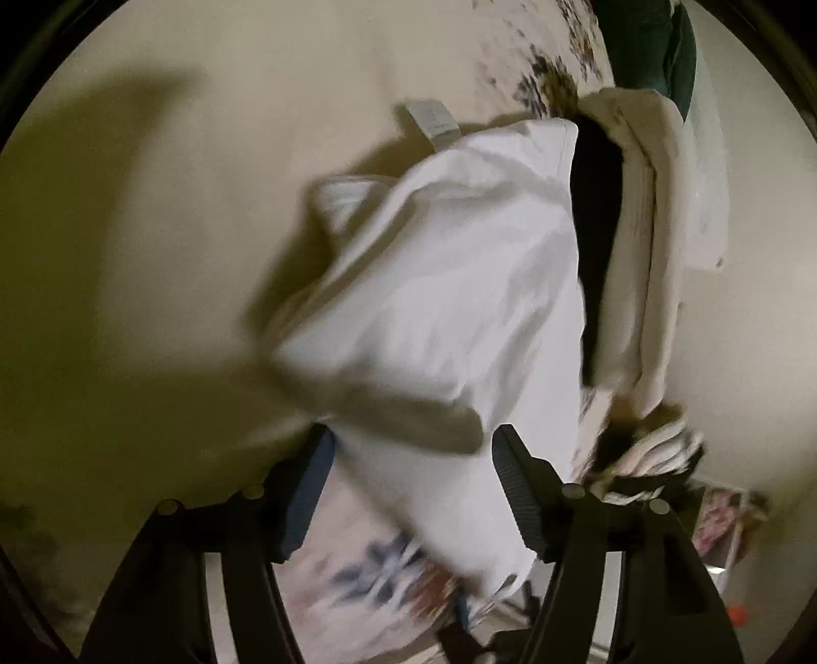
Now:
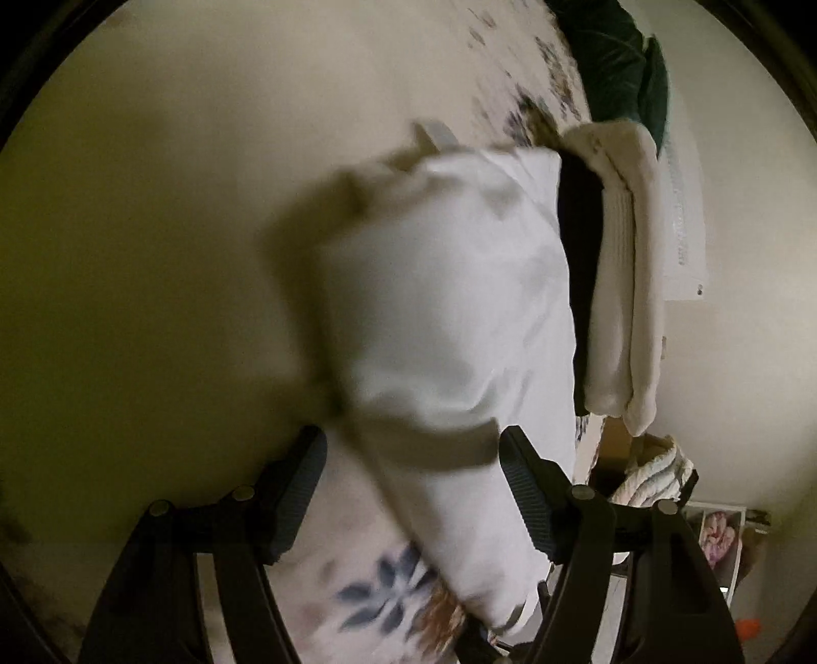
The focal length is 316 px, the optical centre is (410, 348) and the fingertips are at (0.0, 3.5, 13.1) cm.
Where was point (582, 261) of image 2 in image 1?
[597, 233]
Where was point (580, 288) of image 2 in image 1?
[595, 256]
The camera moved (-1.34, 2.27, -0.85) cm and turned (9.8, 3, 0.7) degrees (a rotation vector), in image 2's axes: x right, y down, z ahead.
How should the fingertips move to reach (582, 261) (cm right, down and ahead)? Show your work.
Same point in image 1: (597, 233)
Lens distortion: too large to triangulate
Estimated depth ≈ 28.5 cm
Right of the camera ≈ 18.0 cm
Down from the camera ≈ -9.0 cm
Offset = (right, down, depth) − fingertips = (18.0, -9.0, 28.5) − (0.0, 3.5, 13.1) = (18.0, -12.5, 15.4) cm
Between the fingers? no
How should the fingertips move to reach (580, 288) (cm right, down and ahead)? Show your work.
Same point in image 1: (595, 256)
Lens distortion: too large to triangulate
Estimated depth ≈ 29.7 cm
Right of the camera ≈ 18.1 cm
Down from the camera ≈ -6.3 cm
Offset = (right, down, depth) − fingertips = (18.1, -6.3, 29.7) − (0.0, 3.5, 13.1) = (18.1, -9.8, 16.6) cm
Between the fingers? no
